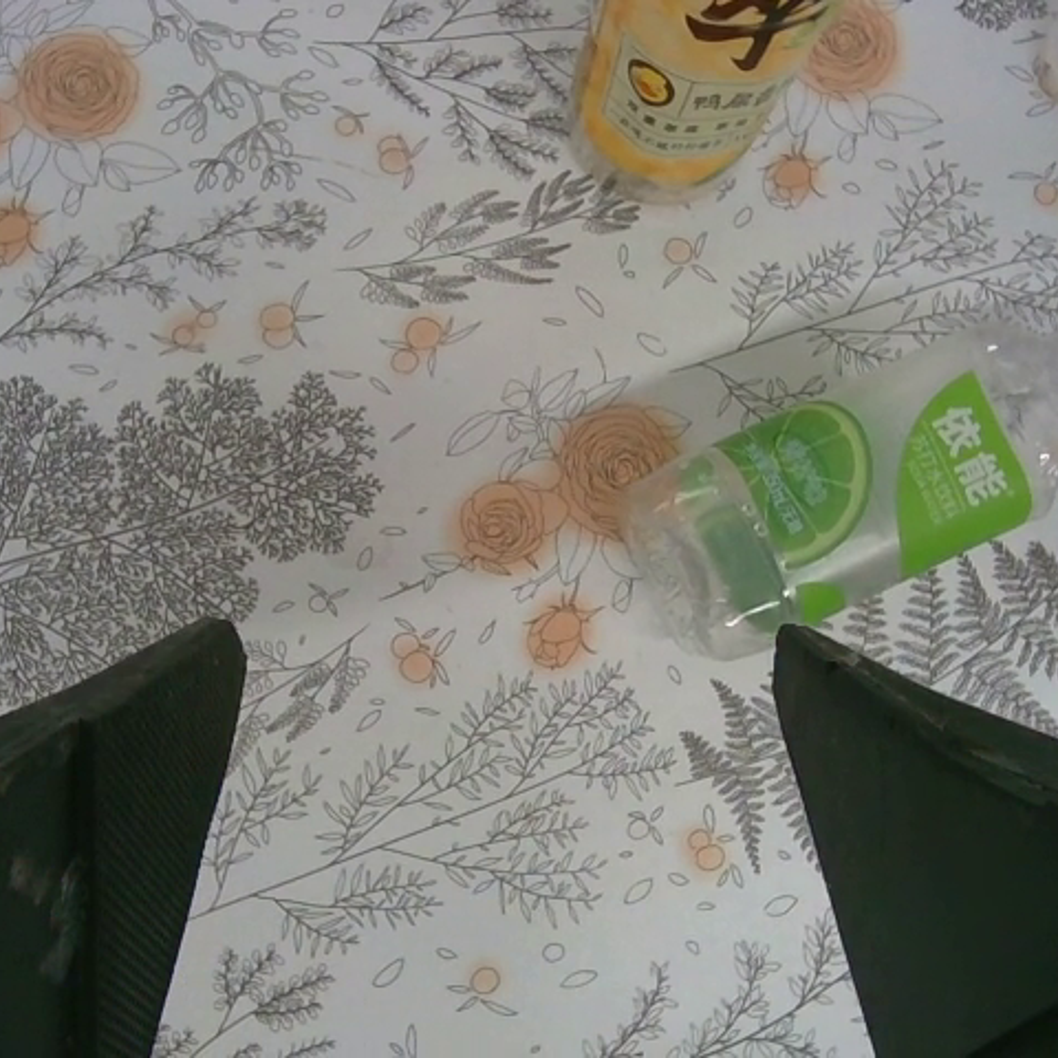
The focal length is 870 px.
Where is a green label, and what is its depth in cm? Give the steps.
Position in the image: (962, 486)
Endpoints: (916, 424), (974, 545)
Size in the image = √((974 − 916)² + (545 − 424)²) = 134 px
Actual size ≈ 3.7 cm
Depth = focal length × actual size / size in the image = 870 × 3.7 / 134 = 24.0 cm
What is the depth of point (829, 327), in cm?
28.9
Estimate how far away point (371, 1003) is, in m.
0.261
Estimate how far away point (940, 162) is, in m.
0.297
